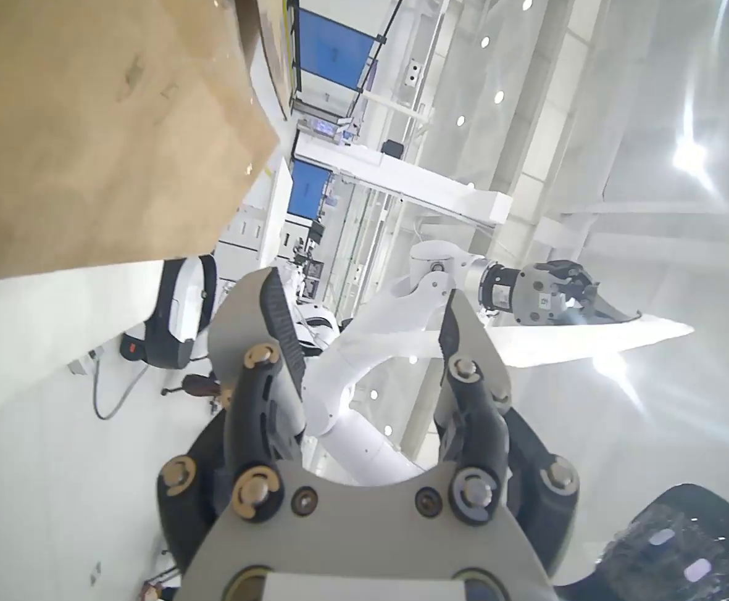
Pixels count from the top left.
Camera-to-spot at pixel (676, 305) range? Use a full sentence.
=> The scene depth at the spot at pixel (676, 305) is 4.4 meters.
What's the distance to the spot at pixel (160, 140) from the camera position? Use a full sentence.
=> By my estimate, the spot at pixel (160, 140) is 0.1 meters from the camera.
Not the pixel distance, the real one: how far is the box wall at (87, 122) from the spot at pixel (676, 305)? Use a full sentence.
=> The distance separating the box wall at (87, 122) and the spot at pixel (676, 305) is roughly 6.7 meters.
